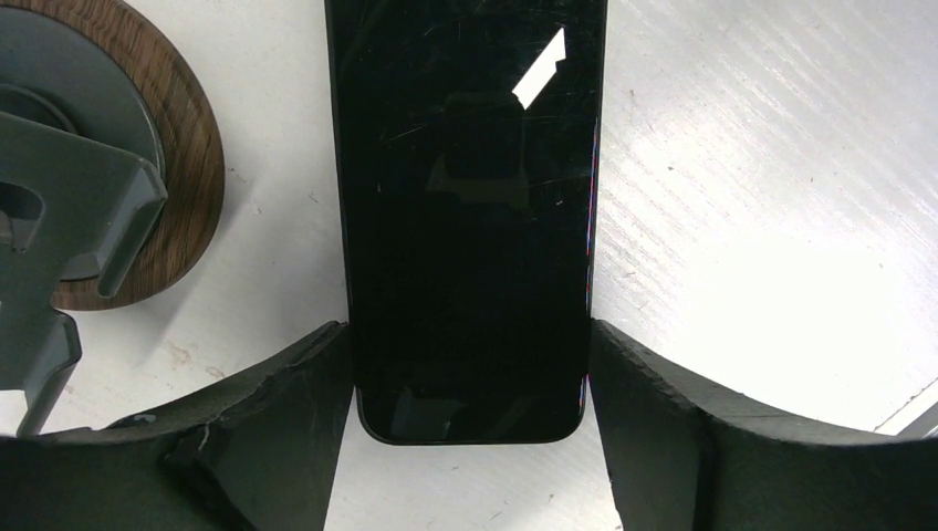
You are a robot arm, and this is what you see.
<question>Along the approach vector, what's the offset from the TCP to the phone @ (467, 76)?</question>
<answer>Approx. 3.7cm</answer>
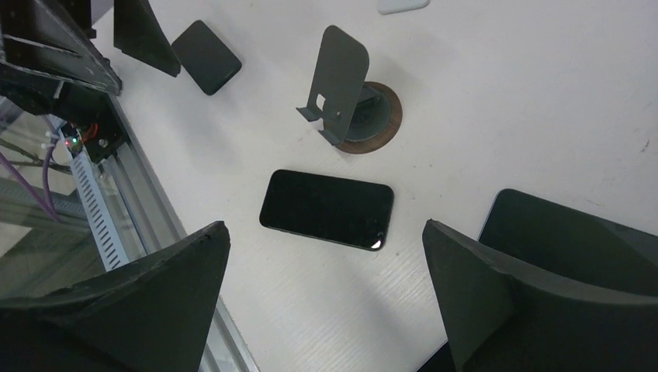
<question>Along the approach vector, what's the offset from the TCP to the phone @ (327, 208)?</question>
<answer>Approx. 13.7cm</answer>
